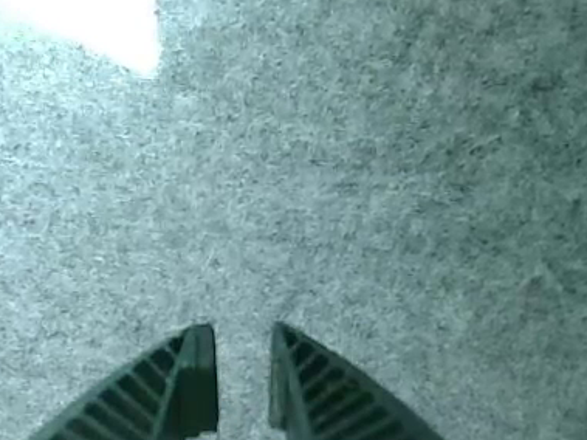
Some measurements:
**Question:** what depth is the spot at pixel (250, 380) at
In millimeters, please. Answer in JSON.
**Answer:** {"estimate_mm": 235}

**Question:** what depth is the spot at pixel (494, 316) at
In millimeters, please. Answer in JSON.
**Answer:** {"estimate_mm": 228}

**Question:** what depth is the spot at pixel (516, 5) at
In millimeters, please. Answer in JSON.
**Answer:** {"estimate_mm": 217}

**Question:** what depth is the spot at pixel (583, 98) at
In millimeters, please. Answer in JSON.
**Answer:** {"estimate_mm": 220}

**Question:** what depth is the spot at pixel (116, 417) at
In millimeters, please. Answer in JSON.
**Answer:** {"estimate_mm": 103}

